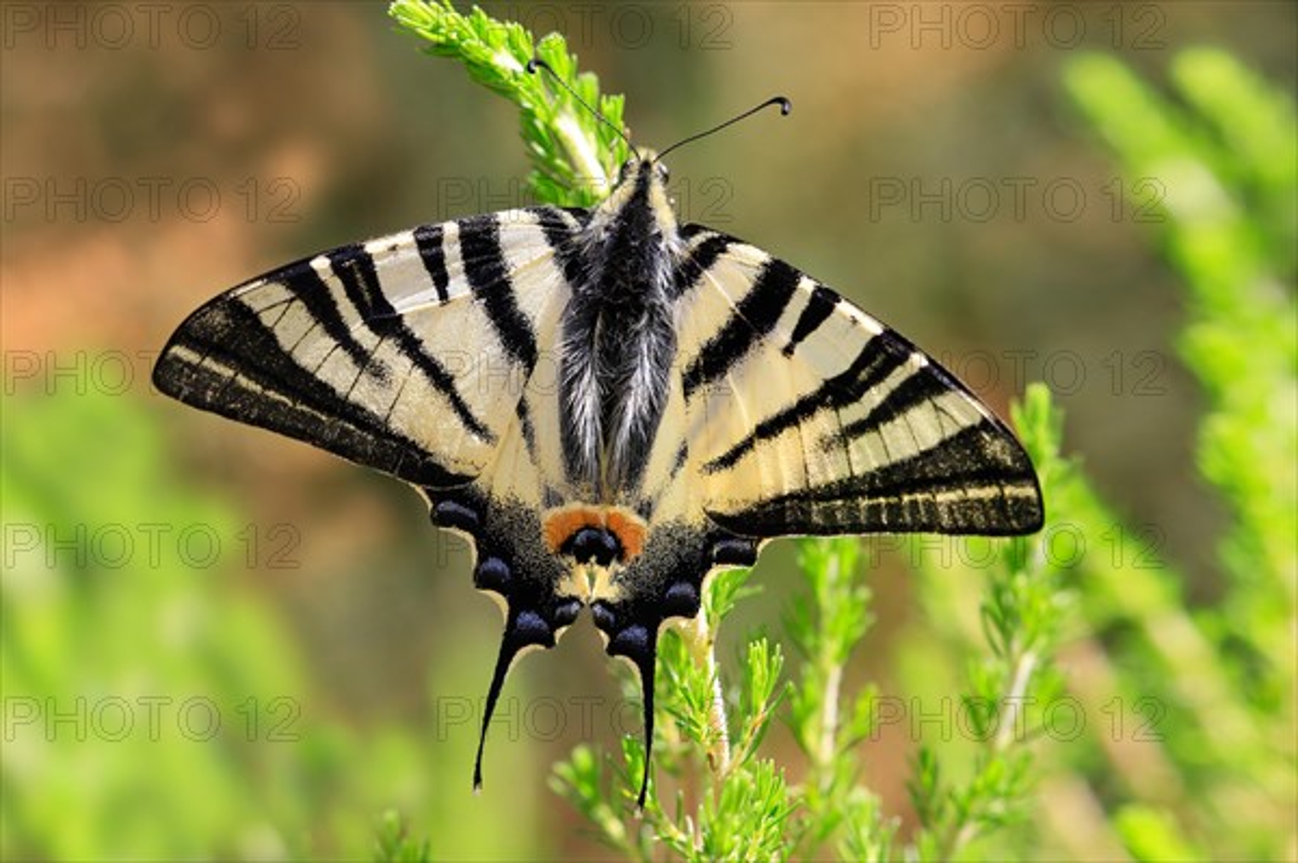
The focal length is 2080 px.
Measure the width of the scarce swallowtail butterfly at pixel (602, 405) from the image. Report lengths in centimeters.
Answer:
Probably around 7.0 cm.
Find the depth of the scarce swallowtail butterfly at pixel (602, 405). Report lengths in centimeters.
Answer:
That's 17.2 cm.
